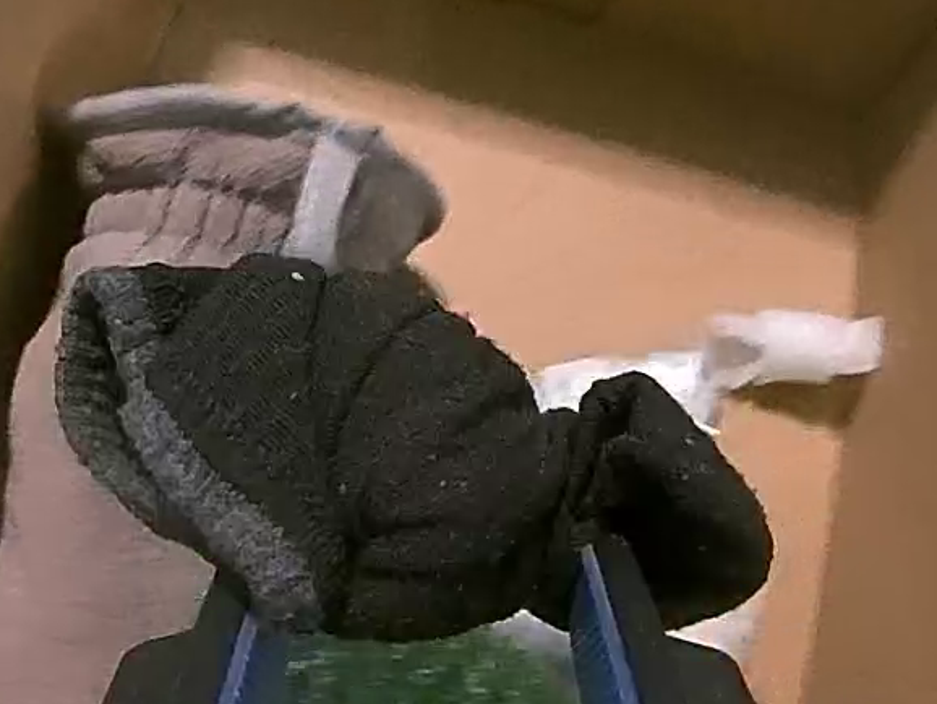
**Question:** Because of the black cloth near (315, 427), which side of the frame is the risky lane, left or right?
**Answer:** left

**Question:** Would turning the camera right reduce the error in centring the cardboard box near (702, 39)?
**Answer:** yes

